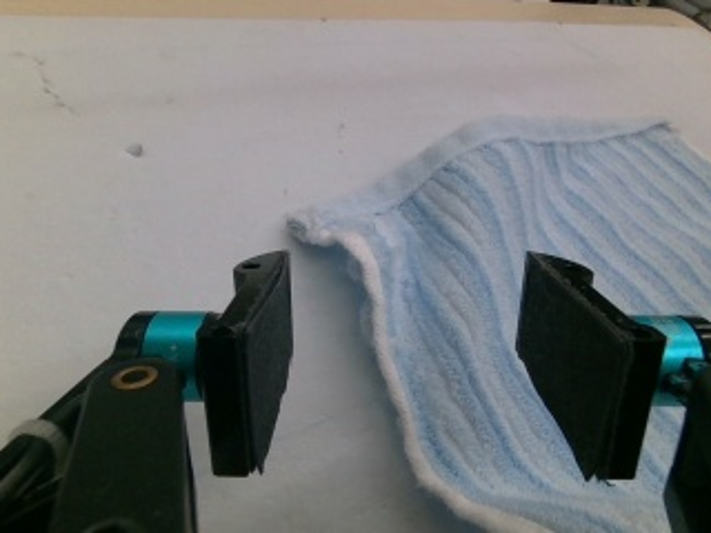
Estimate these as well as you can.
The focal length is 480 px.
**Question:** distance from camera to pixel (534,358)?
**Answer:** That's 97 mm.

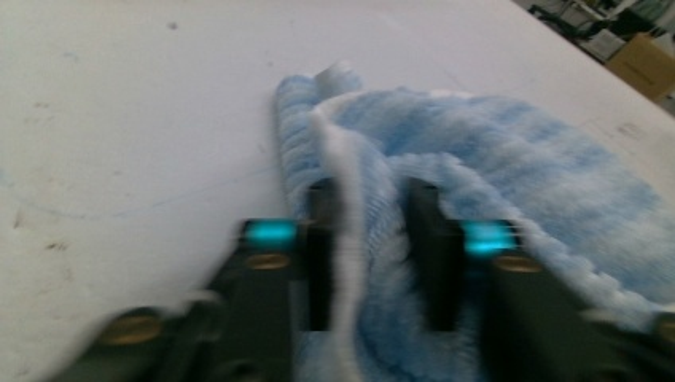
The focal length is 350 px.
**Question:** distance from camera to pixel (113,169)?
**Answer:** That's 132 mm.

